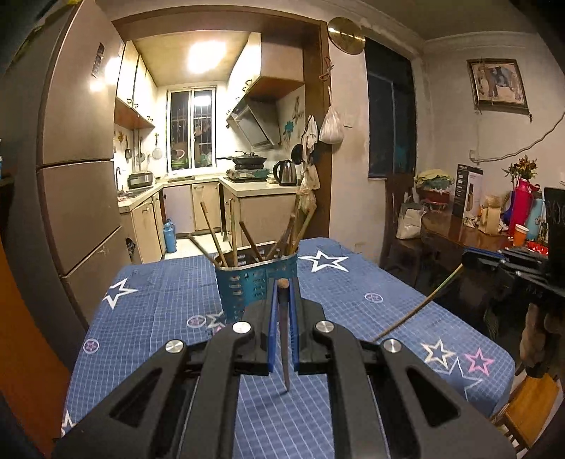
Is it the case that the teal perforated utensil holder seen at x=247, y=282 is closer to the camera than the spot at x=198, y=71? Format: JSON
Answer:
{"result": true}
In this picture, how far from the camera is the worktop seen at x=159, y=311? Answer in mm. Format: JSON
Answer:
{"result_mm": 402}
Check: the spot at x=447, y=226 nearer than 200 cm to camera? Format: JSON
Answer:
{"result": true}
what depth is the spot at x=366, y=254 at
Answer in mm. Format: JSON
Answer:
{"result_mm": 1786}
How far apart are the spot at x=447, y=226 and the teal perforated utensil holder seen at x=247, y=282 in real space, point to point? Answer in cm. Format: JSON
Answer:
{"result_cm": 109.6}
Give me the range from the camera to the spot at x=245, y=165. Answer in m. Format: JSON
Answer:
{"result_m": 2.057}
